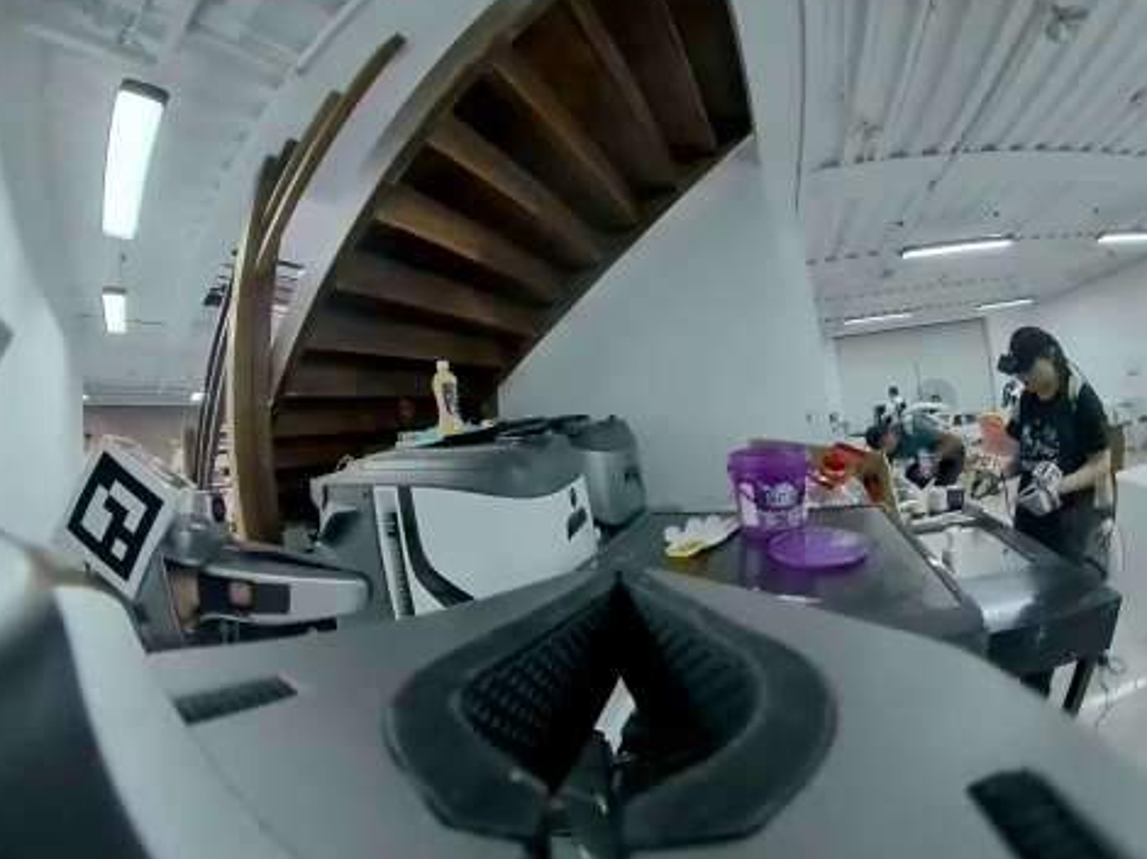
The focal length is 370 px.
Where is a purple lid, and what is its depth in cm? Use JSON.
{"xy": [801, 550], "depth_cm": 55.9}
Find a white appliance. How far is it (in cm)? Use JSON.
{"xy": [445, 528], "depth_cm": 69.0}
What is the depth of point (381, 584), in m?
0.698
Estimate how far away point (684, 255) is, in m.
1.827
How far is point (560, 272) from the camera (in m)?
1.944
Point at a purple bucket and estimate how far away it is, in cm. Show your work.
Pixel: (769, 474)
Edge pixels: (735, 492), (804, 492)
Apparent size = 804 - 735 = 69 px
Physical size: about 13.1 cm
Distance from the camera = focal length * physical size / apparent size = 370 * 13.1 / 69 = 70.2 cm
